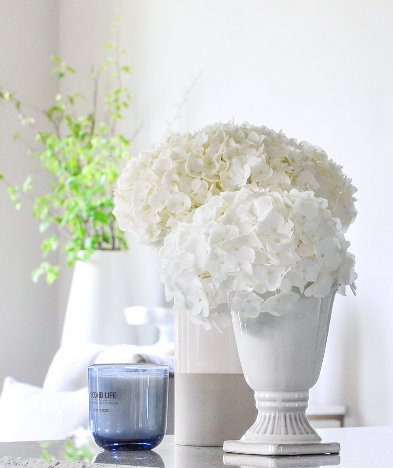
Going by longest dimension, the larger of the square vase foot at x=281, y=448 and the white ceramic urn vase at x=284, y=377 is the white ceramic urn vase.
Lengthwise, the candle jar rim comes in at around 0.089 metres.
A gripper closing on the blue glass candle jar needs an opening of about 0.086 metres.
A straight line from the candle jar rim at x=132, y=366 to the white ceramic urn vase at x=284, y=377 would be 0.177 metres long.
